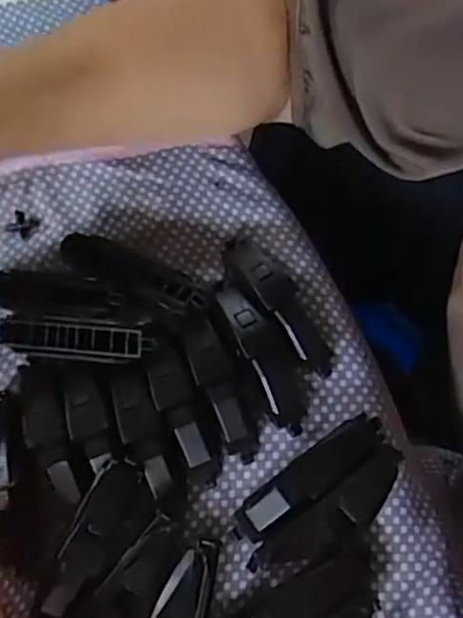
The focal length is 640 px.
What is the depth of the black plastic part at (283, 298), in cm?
31.2
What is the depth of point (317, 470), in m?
0.28
